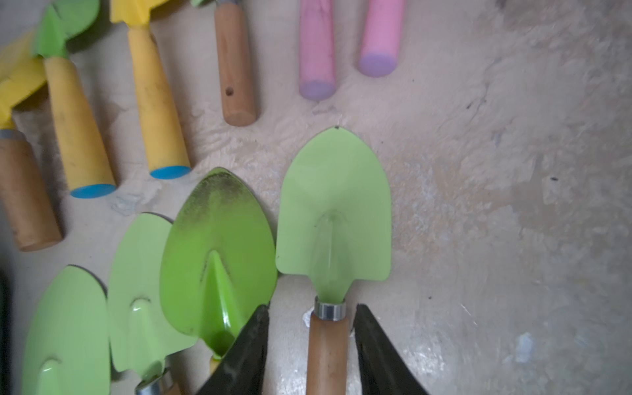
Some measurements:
In this image, how far are the gripper's fingertips from the pale-green pointed shovel at (x=333, y=205)? In inches, please. Number only.
2.7
